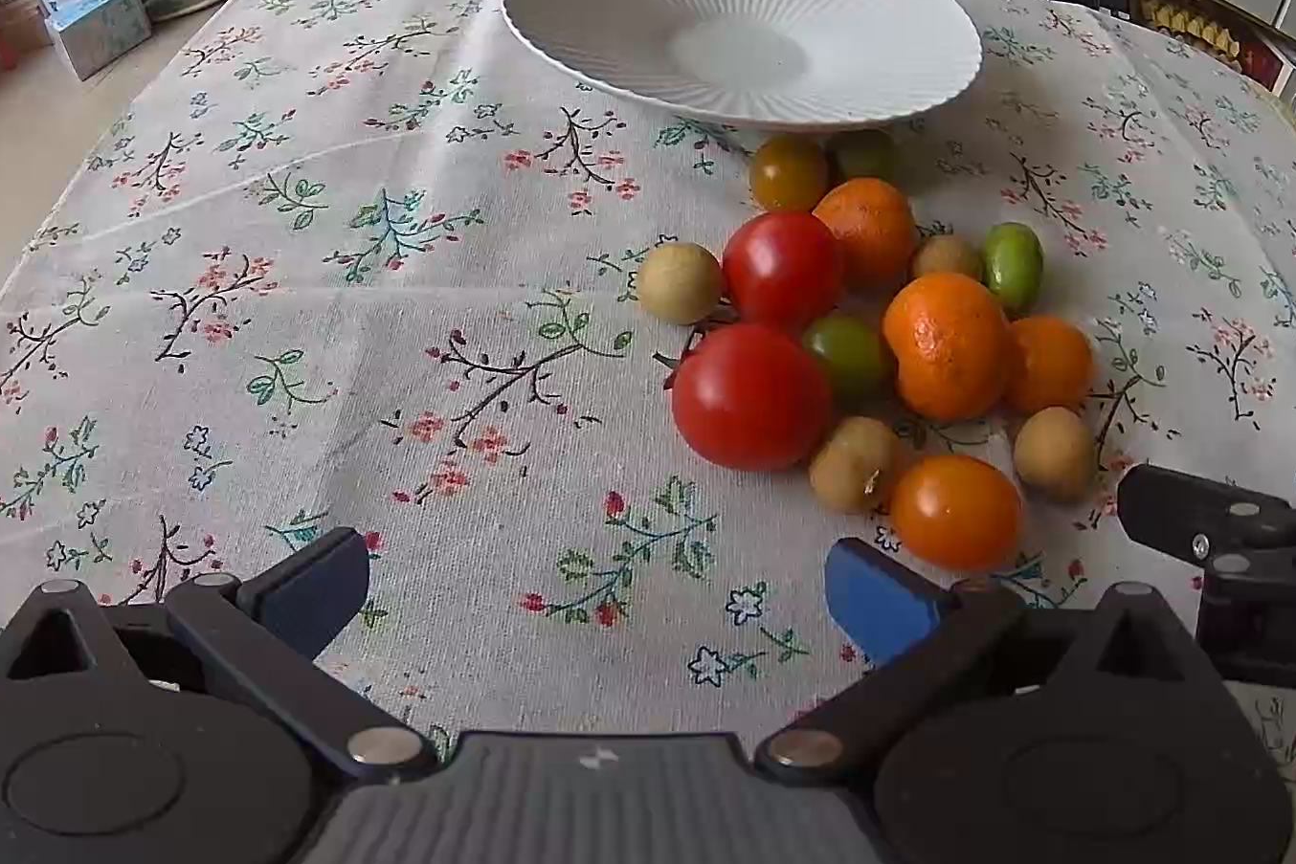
The small tan fruit located at 679,284 or the red tomato located at 748,396: which is more compact in the real world?

the small tan fruit

To place the red tomato located at 748,396 at the white ribbed plate located at 722,16, would a person move it down or up in the picture?

up

To put the small tan fruit located at 679,284 at the white ribbed plate located at 722,16, which way in the frame must it move? Answer with up or down.

up

